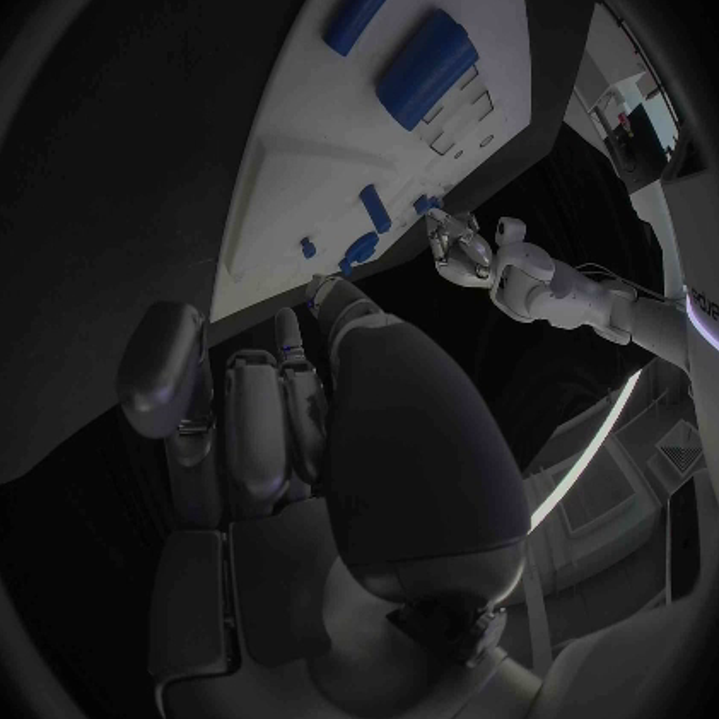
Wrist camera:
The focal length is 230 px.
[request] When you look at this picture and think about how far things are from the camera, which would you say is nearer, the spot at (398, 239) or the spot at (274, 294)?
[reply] The spot at (274, 294)
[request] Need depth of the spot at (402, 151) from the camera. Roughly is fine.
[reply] 185 millimeters
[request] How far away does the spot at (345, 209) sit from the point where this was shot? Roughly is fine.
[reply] 205 millimeters
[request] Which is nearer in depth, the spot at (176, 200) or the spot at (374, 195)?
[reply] The spot at (176, 200)
